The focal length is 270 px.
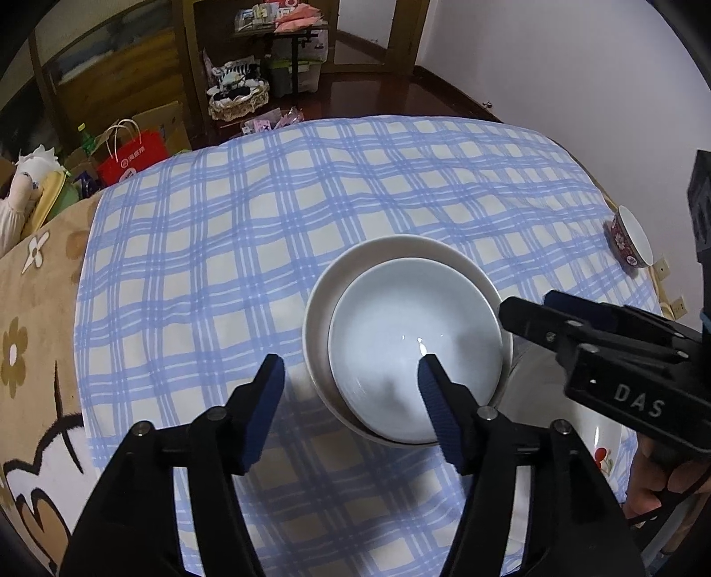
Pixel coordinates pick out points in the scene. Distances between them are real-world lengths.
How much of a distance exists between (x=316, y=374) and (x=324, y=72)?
200.4 cm

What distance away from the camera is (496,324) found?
16.0cm

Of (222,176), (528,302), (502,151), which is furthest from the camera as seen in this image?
(502,151)

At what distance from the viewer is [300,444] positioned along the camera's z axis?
0.167 metres

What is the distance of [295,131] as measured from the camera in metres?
0.311

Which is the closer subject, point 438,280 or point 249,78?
point 438,280

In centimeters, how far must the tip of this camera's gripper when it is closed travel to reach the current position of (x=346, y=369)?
2.2

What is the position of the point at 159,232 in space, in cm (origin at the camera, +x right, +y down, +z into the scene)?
(-20.8, -6.1, 23.8)

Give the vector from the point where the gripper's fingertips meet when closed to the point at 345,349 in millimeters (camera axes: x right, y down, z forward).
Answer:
(-4, -1, 22)

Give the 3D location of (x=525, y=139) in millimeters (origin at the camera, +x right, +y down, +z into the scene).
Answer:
(333, -289, 390)

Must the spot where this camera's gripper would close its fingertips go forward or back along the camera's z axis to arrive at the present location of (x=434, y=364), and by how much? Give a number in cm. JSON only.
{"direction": "back", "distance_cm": 2.9}

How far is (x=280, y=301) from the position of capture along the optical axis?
217 millimetres

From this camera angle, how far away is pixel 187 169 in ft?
0.911

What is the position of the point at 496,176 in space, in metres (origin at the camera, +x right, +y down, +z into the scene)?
(0.201, -0.158, 0.322)

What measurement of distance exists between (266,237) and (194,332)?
109mm

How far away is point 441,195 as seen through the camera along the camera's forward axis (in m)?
0.287

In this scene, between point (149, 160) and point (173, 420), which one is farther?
point (149, 160)

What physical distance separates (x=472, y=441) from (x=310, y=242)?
0.694ft

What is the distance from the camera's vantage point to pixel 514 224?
10.71 inches

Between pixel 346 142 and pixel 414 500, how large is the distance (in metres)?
0.385

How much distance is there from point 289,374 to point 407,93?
1900mm

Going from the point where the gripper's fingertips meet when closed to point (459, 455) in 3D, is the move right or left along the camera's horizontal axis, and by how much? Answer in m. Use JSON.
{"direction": "right", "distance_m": 0.030}

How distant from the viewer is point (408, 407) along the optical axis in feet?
0.497

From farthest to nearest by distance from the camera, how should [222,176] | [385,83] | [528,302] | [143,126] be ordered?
[385,83]
[143,126]
[222,176]
[528,302]

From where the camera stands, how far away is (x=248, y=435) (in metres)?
0.067

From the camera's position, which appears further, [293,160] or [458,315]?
[293,160]

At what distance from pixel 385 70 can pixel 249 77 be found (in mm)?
1213
